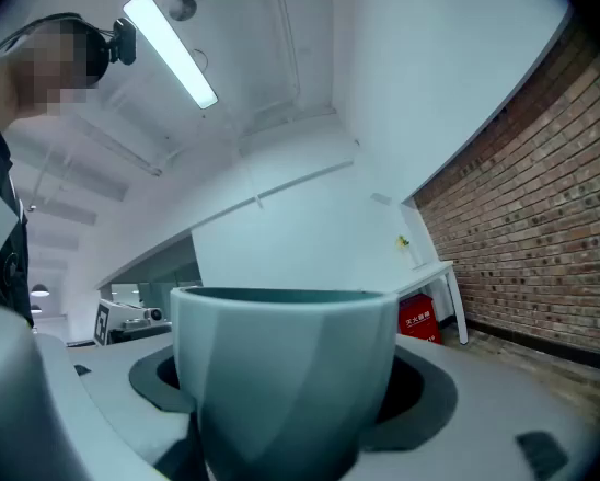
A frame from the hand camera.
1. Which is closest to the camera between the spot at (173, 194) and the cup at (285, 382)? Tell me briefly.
The cup at (285, 382) is nearer the lens.
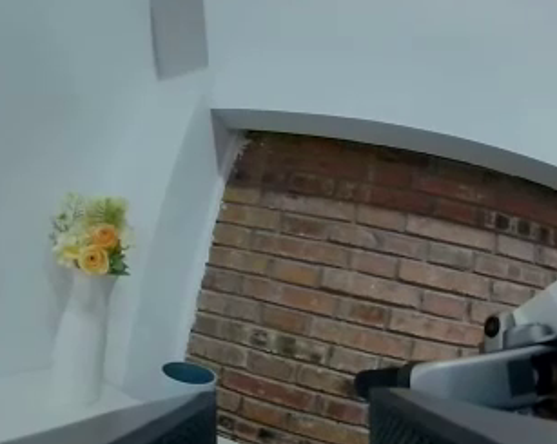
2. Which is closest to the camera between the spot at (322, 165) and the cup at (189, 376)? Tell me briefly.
The cup at (189, 376) is nearer the lens.
